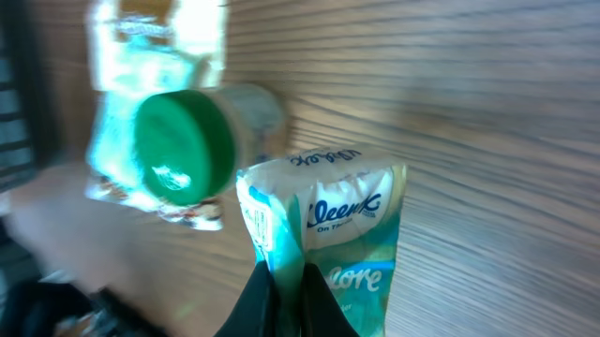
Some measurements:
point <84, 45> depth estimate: 33 centimetres
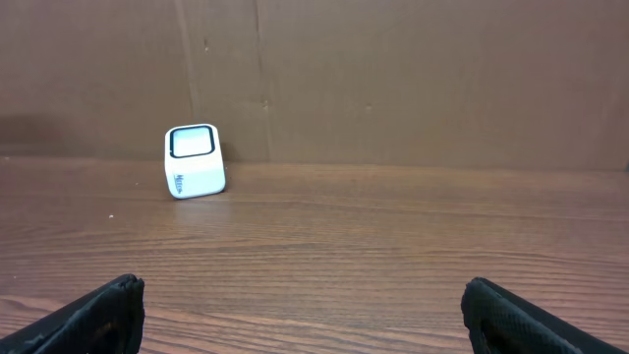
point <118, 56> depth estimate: 61 centimetres
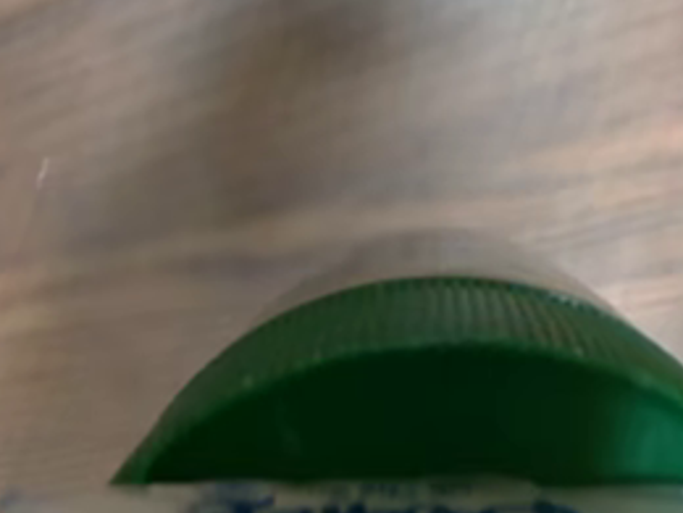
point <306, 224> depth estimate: 24 centimetres
